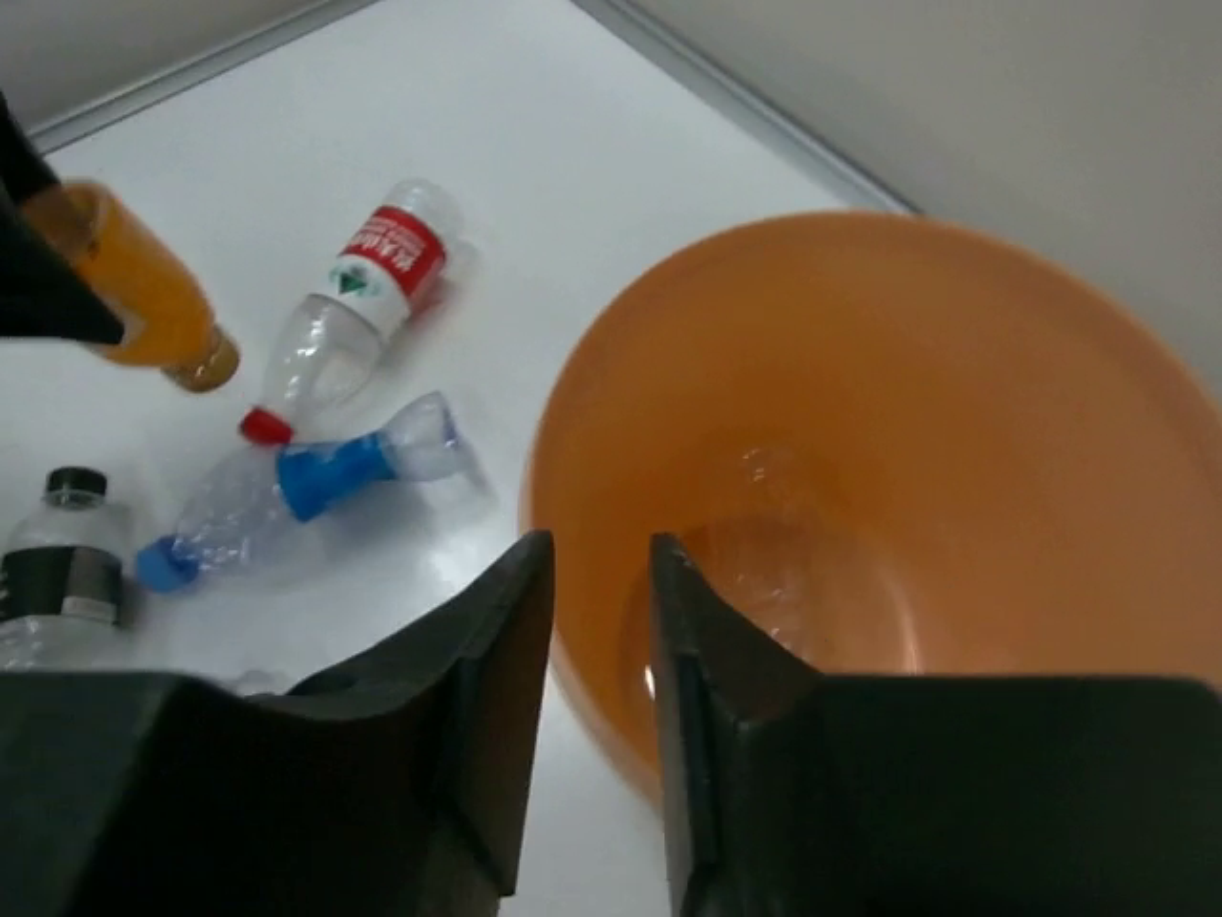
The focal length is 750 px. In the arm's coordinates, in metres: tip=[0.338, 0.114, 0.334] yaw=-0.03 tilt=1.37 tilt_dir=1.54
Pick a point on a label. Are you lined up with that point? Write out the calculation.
Label: pixel (44, 581)
Where the gripper would land, going straight down: (612, 752)
Gap right in the image ≈ -0.317 m
Gap up in the image ≈ 0.078 m
Image right, in the arm's axes = (cos(yaw), sin(yaw)) = (cos(-0.03), sin(-0.03)) = (1.000, -0.030)
Image up, in the arm's axes = (-sin(yaw), cos(yaw)) = (0.030, 1.000)
Move = gap right × image right + gap up × image up = -0.317 × (1.000, -0.030) + 0.078 × (0.030, 1.000) = (-0.315, 0.088) m
Goal = tip + move = (0.338, 0.114) + (-0.315, 0.088) = (0.023, 0.202) m
Distance to move = √((-0.315)² + 0.088²) = 0.327 m
Lined up (within 0.02 m)? 0.327 ≥ 0.02, so no
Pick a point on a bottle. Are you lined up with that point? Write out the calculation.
Bottle: pixel (333, 342)
Where the gripper would land, going straight down: (612, 752)
Gap right in the image ≈ -0.190 m
Gap up in the image ≈ 0.245 m
Image right, in the arm's axes = (cos(yaw), sin(yaw)) = (cos(-0.03), sin(-0.03)) = (1.000, -0.030)
Image up, in the arm's axes = (-sin(yaw), cos(yaw)) = (0.030, 1.000)
Move = gap right × image right + gap up × image up = -0.190 × (1.000, -0.030) + 0.245 × (0.030, 1.000) = (-0.183, 0.251) m
Goal = tip + move = (0.338, 0.114) + (-0.183, 0.251) = (0.155, 0.365) m
Distance to move = √((-0.183)² + 0.251²) = 0.311 m
Lined up (within 0.02 m)? 0.311 ≥ 0.02, so no
